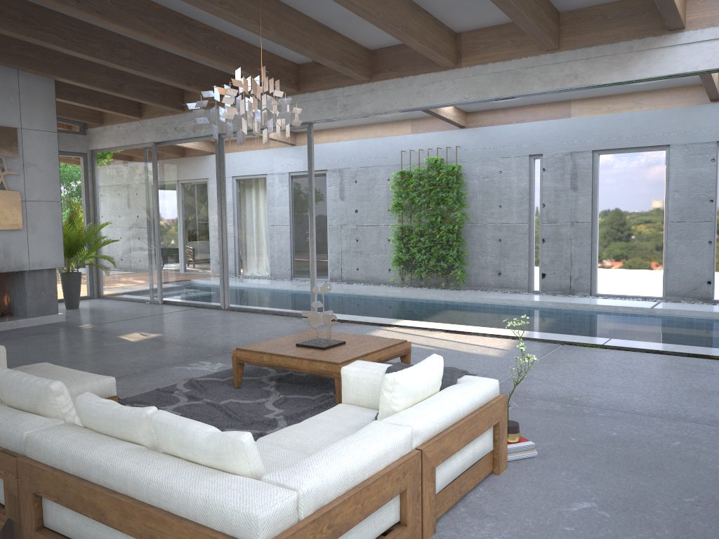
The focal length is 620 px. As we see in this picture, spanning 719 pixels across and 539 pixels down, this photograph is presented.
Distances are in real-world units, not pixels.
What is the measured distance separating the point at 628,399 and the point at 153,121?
851 cm

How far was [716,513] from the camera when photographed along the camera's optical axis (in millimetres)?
2907

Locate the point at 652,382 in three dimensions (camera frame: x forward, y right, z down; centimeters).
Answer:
(521, 245, 94)

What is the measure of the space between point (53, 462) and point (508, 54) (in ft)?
19.9

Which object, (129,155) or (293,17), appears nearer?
(293,17)

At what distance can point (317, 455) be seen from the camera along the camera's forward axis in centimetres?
230

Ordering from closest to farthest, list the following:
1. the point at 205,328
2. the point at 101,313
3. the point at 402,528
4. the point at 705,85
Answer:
the point at 402,528, the point at 205,328, the point at 705,85, the point at 101,313

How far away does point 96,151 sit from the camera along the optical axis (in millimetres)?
11352

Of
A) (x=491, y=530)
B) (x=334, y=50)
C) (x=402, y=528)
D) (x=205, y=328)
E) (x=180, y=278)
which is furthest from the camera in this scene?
(x=180, y=278)

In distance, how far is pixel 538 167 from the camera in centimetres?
1112

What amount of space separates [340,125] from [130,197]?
468 centimetres

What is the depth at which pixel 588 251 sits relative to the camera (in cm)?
1066

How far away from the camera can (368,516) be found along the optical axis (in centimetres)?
236

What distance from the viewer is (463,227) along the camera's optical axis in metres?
11.9

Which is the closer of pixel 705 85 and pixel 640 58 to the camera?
pixel 640 58

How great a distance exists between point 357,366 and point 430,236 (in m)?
8.55

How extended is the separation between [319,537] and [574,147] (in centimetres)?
987

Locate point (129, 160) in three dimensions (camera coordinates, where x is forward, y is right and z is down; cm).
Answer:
(1084, -400, -190)

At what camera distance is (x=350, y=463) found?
2277 millimetres

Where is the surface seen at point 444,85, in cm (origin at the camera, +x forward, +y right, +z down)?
(731, 100, -216)

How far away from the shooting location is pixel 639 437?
12.8 ft

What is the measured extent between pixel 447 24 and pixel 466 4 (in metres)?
0.57

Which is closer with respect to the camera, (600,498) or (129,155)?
(600,498)
